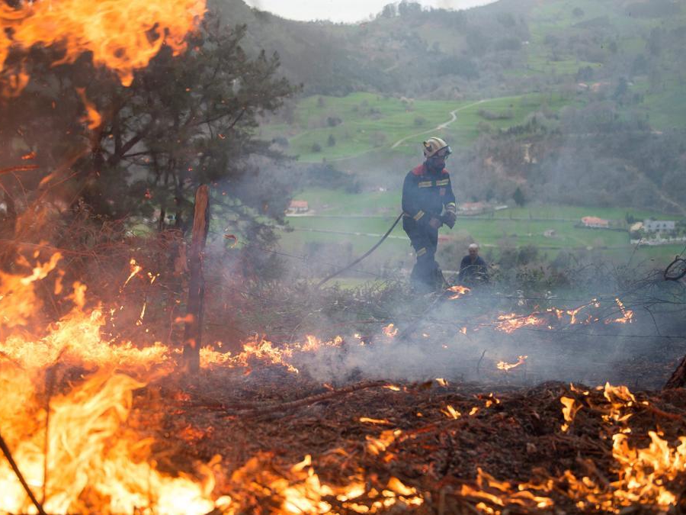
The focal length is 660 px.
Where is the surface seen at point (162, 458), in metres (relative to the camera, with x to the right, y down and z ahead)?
(-0.90, 1.00, 3.27)

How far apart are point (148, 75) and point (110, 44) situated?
318 centimetres

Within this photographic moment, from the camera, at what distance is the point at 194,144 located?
40.2ft

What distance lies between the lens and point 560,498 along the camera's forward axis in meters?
3.01

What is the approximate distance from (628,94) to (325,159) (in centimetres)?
1207

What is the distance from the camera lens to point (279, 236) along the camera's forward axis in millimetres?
14336

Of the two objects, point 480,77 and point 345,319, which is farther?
point 480,77

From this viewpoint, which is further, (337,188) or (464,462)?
(337,188)

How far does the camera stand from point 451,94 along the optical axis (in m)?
31.4

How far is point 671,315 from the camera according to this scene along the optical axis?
9931 millimetres

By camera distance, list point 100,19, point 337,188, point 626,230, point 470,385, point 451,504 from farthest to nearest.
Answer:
point 337,188
point 626,230
point 100,19
point 470,385
point 451,504

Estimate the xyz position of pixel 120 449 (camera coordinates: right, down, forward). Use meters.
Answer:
(-1.09, 0.94, 3.22)

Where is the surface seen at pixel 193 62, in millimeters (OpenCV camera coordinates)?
(-2780, -3637, 12281)

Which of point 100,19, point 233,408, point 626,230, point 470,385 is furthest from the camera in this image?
point 626,230

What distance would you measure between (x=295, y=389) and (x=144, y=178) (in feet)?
29.3

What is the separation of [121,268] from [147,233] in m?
1.67

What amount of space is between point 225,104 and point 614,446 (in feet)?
35.5

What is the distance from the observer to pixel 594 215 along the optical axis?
20876 mm

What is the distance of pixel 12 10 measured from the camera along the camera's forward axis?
7447 millimetres

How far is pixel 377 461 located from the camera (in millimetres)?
3264

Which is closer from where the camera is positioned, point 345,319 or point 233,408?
point 233,408

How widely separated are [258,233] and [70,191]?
3955mm

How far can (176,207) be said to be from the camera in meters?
12.1
